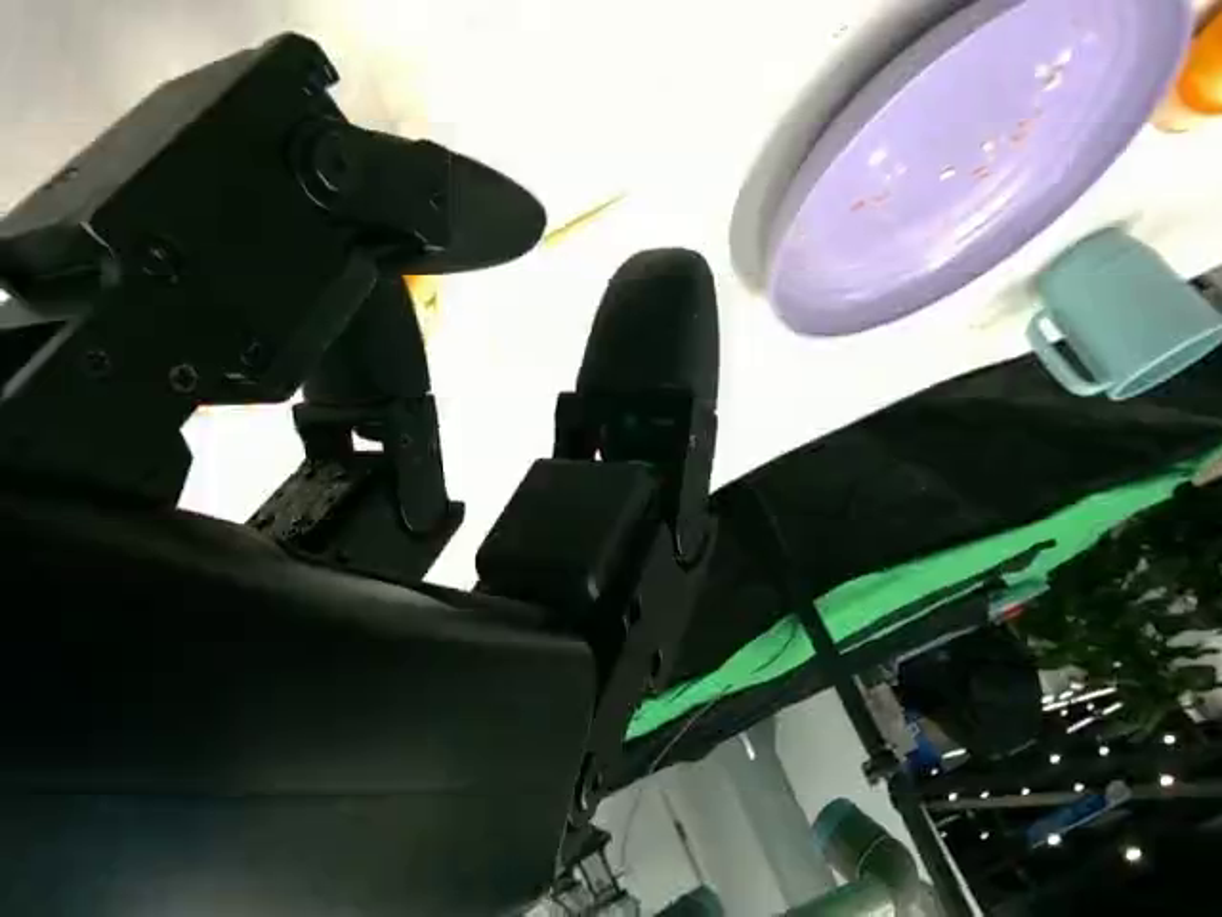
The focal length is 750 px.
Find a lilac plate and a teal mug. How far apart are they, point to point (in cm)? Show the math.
Lilac plate: pixel (1070, 115), depth ≈ 34.5 cm
Teal mug: pixel (1127, 316), depth ≈ 47.3 cm
Offset across the image ≈ 13.4 cm
Depth offset = 47.3 − 34.5 = 12.8 cm
Straight-line distance = √(offset across the image² + depth offset²) = √(13.4² + 12.8²) = 18.5 cm
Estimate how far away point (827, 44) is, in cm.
26.0
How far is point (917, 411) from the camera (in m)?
0.949
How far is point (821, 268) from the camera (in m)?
0.369
